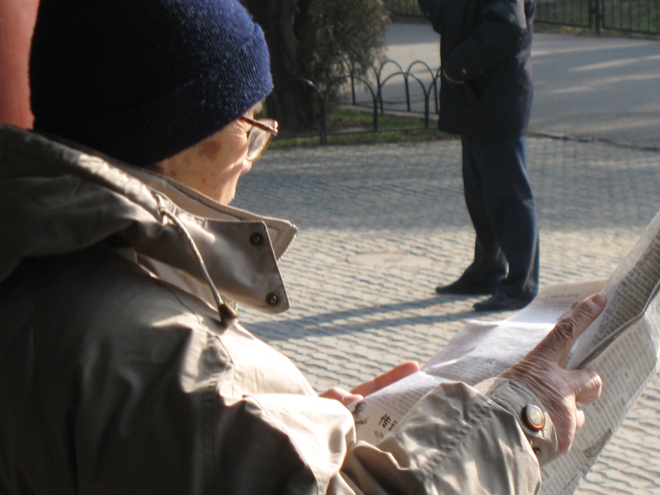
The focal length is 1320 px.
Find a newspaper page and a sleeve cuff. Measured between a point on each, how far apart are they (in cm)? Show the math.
Newspaper page: pixel (472, 357), depth ≈ 169.5 cm
Sleeve cuff: pixel (525, 414), depth ≈ 149.5 cm
Offset in the image plane ≈ 6.1 cm
Depth offset = 169.5 − 149.5 = 20.0 cm
Straight-line distance = √(offset in the image plane² + depth offset²) = √(6.1² + 20.0²) = 20.9 cm
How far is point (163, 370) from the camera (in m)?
1.373
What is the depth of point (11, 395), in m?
1.397
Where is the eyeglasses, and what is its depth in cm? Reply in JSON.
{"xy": [259, 135], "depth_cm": 162.5}
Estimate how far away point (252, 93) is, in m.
1.535
